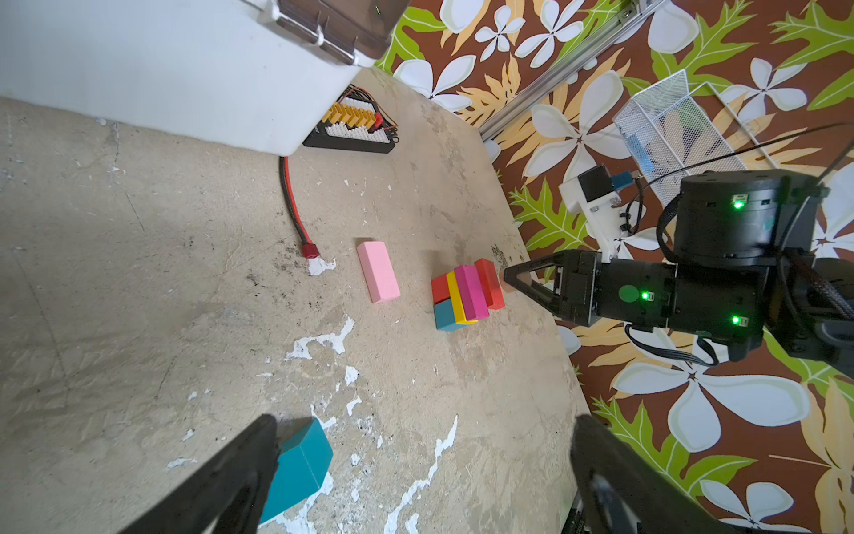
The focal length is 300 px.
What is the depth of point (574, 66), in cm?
68.3
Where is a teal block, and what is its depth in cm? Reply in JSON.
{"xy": [307, 451], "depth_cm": 19.4}
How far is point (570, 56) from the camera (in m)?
0.676
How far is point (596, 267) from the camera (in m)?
0.275
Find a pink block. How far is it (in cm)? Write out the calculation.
Location: (375, 260)
Endpoints: (369, 241), (387, 300)
Size in pixels = sqrt((387 - 369)**2 + (300 - 241)**2) = 62 px
Real size ~ 6.1 cm
Distance = focal length * real size / size in pixels = 300 * 6.1 / 62 = 29.5 cm
